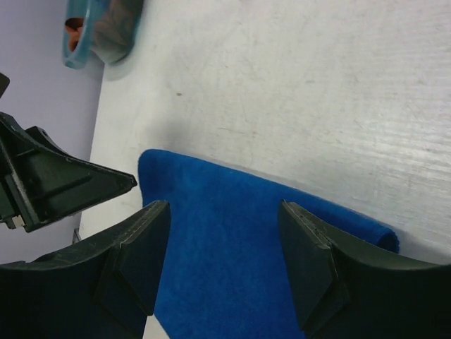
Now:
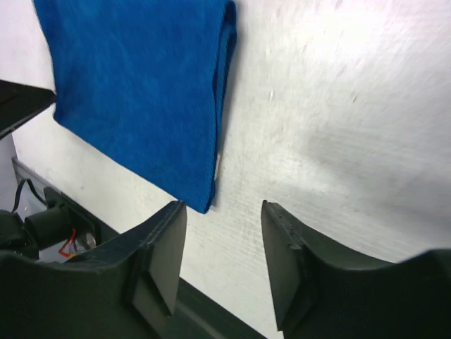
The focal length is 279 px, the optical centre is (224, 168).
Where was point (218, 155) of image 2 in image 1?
out of view
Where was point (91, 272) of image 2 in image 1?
on the gripper
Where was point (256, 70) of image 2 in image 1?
hidden
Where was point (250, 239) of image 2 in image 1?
out of view
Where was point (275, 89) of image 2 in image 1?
hidden
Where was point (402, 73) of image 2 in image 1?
out of view
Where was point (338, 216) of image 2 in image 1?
out of view
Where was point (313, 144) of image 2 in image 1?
out of view
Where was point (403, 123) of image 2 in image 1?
out of view
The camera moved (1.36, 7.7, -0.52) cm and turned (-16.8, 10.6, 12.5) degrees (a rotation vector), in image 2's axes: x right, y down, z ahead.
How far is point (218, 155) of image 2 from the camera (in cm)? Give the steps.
In image 1: out of view, so can't triangulate
Depth ~ 23.3 cm
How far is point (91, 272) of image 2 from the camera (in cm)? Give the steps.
In image 1: it moves with the camera, so can't triangulate
Depth ~ 4.6 cm
